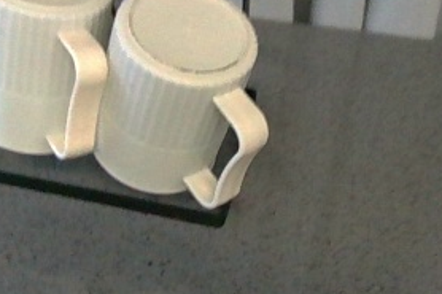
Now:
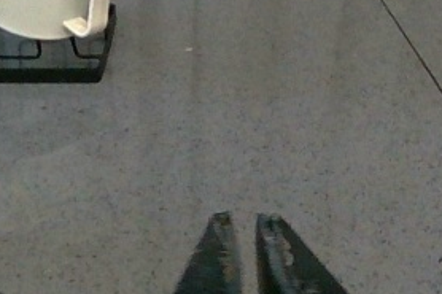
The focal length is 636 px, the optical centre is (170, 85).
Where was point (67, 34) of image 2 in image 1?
[188, 191]
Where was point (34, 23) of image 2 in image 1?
[148, 177]
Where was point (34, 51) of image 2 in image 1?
hidden
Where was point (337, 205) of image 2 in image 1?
out of view
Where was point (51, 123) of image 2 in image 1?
out of view
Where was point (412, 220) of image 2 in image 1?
out of view
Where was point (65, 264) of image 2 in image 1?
out of view
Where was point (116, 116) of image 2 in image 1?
out of view
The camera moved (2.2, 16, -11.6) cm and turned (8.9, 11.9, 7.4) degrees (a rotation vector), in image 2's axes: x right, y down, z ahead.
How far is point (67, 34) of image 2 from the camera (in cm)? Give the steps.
Same point in image 1: (188, 191)
Lens distortion: small
Without the rotation = (188, 191) rotated by (-8.9, -11.9, -7.4) degrees = (74, 304)
Disparity in y = 304 − 34 = 270 px
Pixels from centre = 304 − 85 = 219 px
Depth = (focal length × move down − pixels from centre × move ahead) / disparity = (636 × 16 − 219 × (-11.6)) / 270 = (10176 − (-2540.4)) / 270 = 12716.4 / 270 = 47.1 cm
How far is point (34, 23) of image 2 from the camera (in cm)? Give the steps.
Same point in image 1: (148, 177)
Lens distortion: small
Without the rotation = (148, 177) rotated by (-8.9, -11.9, -7.4) degrees = (29, 296)
Disparity in y = 296 − 23 = 273 px
Pixels from centre = 296 − 85 = 211 px
Depth = (focal length × move down − pixels from centre × move ahead) / disparity = (636 × 16 − 211 × (-11.6)) / 273 = (10176 − (-2447.6)) / 273 = 12623.6 / 273 = 46.2 cm
